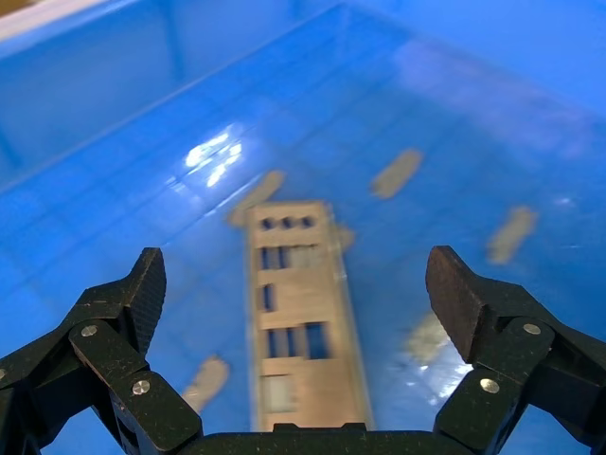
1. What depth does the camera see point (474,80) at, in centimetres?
Estimated at 32.3 cm.
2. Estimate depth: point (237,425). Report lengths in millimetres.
Roughly 169 mm.
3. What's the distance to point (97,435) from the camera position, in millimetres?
Looks like 167 mm.
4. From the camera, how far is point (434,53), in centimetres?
34.2 cm, roughly.
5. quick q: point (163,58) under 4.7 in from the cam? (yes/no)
No
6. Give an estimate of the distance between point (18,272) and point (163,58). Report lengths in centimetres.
Approximately 16.8 cm.
